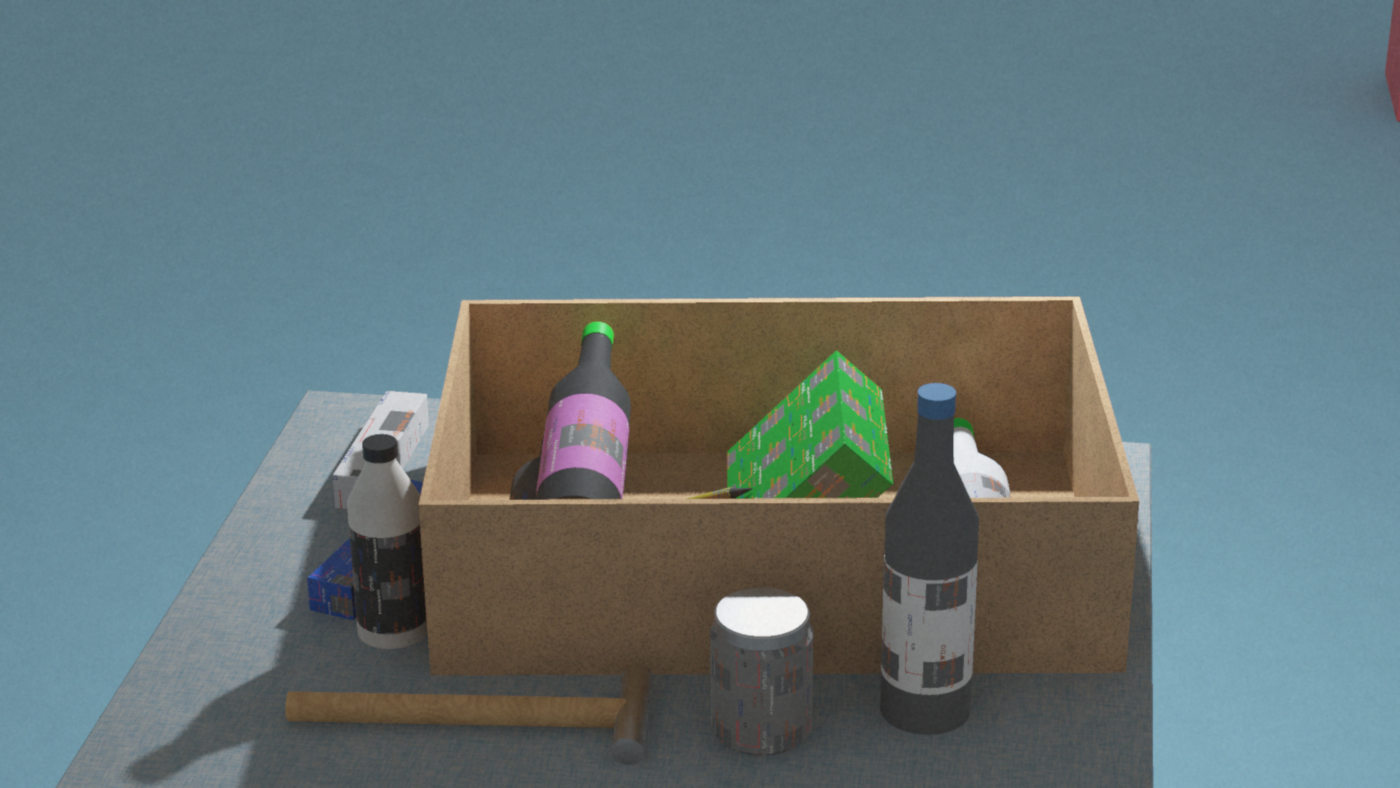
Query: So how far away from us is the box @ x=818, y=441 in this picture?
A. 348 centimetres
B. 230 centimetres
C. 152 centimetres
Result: B
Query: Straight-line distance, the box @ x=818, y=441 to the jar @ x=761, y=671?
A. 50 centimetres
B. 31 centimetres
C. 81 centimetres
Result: B
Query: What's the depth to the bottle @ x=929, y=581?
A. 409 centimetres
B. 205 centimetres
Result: B
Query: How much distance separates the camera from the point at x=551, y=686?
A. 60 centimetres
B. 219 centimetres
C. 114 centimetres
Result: B
